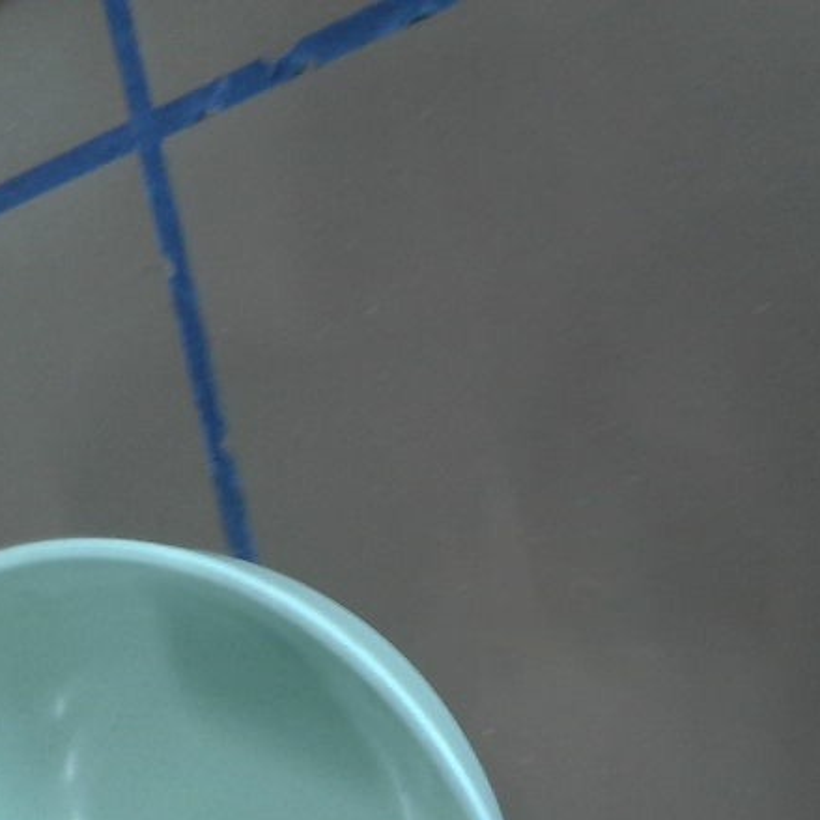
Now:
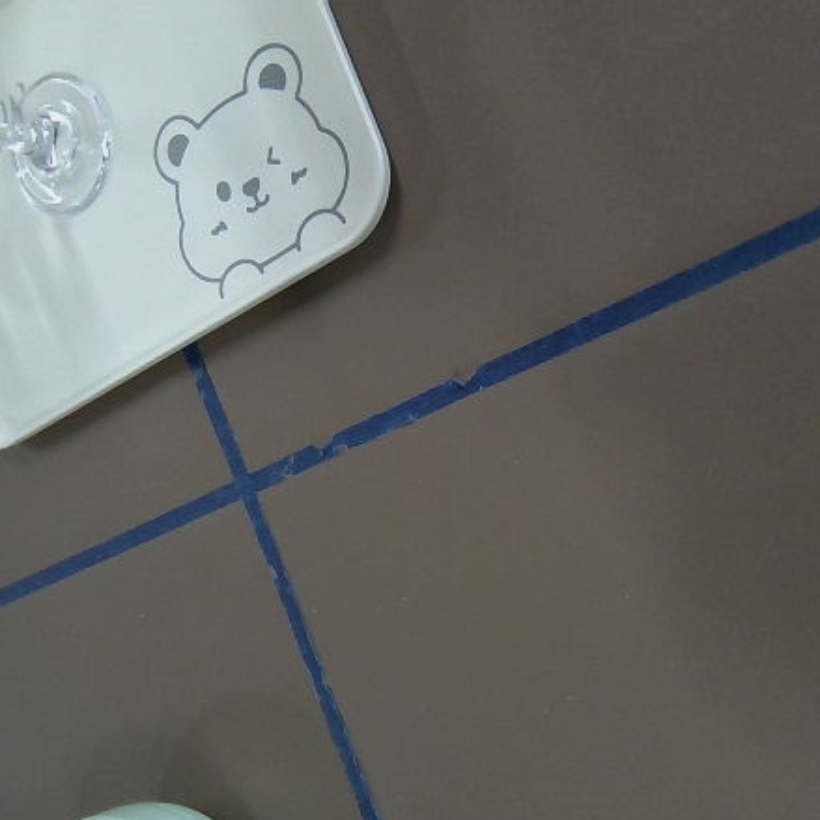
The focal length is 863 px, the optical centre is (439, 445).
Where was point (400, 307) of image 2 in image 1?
out of view
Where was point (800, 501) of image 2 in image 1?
out of view
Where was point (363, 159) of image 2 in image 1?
out of view
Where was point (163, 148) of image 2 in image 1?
out of view
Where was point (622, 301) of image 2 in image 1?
out of view
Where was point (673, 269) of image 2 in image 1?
out of view
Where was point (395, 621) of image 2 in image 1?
[348, 347]
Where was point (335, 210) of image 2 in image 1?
out of view
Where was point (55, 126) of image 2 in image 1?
out of view
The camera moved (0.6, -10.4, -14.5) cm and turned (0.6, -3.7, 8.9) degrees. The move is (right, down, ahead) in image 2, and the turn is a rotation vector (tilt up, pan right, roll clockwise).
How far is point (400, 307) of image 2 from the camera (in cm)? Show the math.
In image 1: out of view, so can't triangulate
Estimated depth ≈ 37.8 cm
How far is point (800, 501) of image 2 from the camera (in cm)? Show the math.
In image 1: out of view, so can't triangulate
Estimated depth ≈ 31.6 cm
